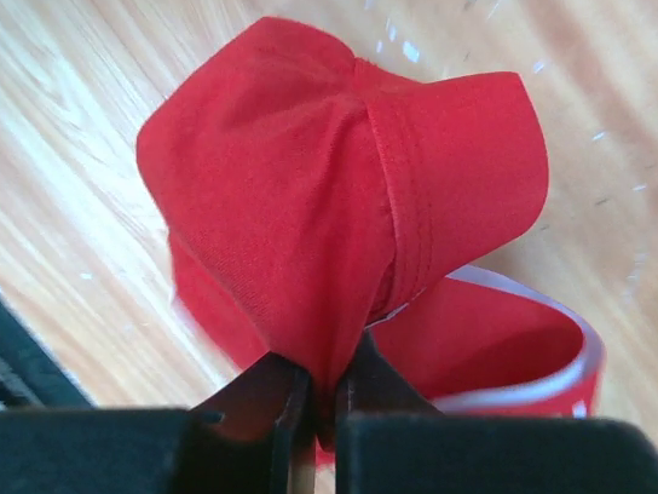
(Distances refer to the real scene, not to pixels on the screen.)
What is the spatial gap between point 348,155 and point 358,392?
0.157ft

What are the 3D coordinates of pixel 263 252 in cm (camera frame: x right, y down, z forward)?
(-1.3, 0.1, 10.2)

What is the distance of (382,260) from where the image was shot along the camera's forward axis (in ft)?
0.343

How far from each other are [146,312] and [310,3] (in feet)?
0.500

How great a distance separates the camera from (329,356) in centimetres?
10.1

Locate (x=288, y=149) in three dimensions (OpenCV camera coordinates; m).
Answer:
(-0.008, -0.020, 0.107)

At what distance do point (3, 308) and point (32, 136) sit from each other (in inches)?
3.19

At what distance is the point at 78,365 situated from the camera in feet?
0.802

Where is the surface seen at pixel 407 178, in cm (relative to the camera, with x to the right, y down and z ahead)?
(1.6, -1.4, 10.6)

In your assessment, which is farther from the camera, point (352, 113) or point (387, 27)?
point (387, 27)

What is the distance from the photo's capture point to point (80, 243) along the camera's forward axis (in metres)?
0.236

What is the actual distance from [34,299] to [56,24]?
12.0cm

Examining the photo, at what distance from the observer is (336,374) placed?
0.310 ft

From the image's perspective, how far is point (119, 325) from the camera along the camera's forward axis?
9.47 inches

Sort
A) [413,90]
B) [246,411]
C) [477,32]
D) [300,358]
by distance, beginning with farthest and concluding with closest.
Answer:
[477,32] > [413,90] > [300,358] > [246,411]

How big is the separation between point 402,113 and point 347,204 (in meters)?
0.024

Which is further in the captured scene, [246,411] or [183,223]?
[183,223]

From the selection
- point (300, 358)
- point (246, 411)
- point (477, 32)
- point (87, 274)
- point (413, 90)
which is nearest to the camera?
point (246, 411)

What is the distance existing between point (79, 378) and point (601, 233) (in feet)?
0.808

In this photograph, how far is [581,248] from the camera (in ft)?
0.735

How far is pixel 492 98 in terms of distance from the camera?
0.115 m

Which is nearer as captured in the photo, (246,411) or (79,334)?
(246,411)

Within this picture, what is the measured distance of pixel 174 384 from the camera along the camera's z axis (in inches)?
9.57
